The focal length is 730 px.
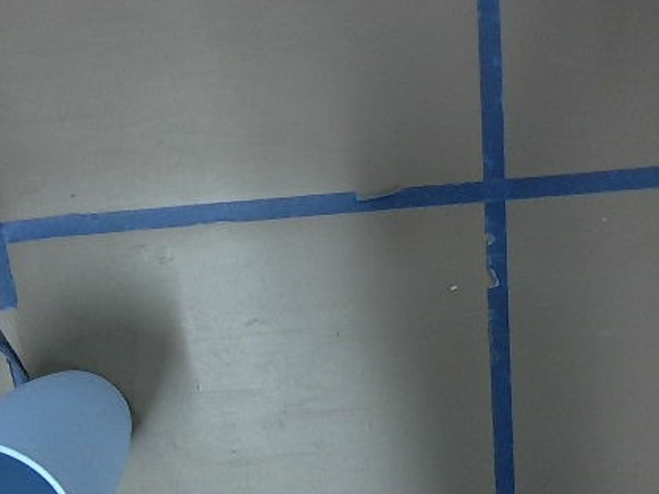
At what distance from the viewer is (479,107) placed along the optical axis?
1.087ft

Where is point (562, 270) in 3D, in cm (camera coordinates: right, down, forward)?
(11.0, 1.1, 34.5)

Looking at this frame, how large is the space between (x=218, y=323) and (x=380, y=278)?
0.082 meters

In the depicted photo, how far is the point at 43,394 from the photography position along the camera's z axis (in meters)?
0.316

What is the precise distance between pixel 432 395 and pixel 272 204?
0.123 metres

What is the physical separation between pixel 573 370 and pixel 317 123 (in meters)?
0.173

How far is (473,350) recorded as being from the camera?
1.162ft

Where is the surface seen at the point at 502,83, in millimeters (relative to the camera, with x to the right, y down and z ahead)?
(77, -73, 329)

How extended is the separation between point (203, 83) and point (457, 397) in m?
0.193

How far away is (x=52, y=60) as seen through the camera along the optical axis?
1.095 feet

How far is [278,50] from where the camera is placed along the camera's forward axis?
0.329m

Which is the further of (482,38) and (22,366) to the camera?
(22,366)

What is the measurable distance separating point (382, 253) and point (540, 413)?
114 millimetres

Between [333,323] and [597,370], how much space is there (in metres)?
0.131

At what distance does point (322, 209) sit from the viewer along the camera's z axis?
0.343 meters

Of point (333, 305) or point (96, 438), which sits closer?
point (96, 438)

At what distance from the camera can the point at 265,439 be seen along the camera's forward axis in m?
0.368

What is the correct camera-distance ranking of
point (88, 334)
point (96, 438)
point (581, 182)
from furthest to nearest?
point (88, 334), point (581, 182), point (96, 438)

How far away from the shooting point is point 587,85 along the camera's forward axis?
0.328 meters

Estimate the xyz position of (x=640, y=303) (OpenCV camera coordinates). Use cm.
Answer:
(14.9, 2.7, 34.7)

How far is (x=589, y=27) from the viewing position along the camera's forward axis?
323mm

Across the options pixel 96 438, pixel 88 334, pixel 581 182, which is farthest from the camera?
pixel 88 334

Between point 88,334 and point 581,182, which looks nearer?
point 581,182
